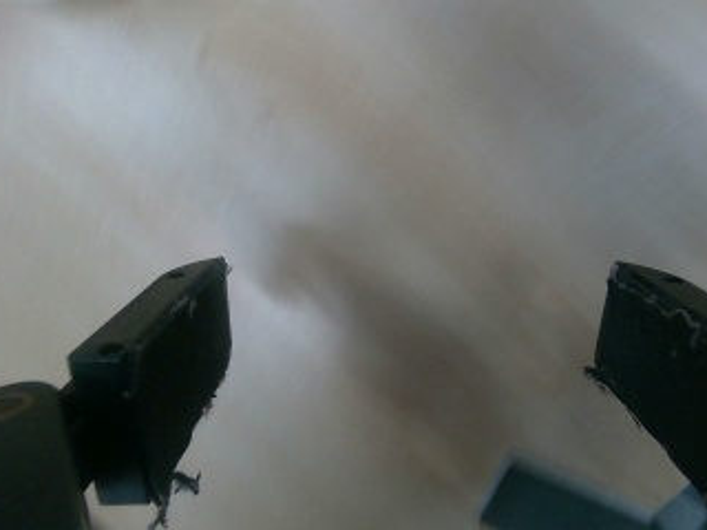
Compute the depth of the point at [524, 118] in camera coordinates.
~116 millimetres
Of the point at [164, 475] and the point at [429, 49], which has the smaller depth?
the point at [164, 475]
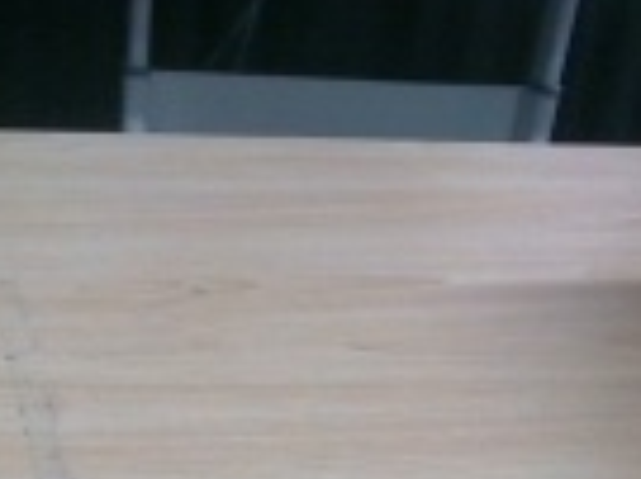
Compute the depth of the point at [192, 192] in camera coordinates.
~487 millimetres
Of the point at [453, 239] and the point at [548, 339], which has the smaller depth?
the point at [548, 339]
